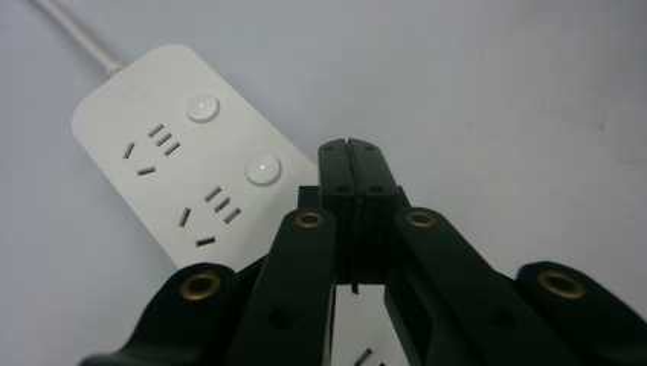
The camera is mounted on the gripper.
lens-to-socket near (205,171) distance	14.0 cm
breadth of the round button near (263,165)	1.4 cm
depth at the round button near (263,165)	13.8 cm
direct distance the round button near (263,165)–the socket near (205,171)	2.5 cm
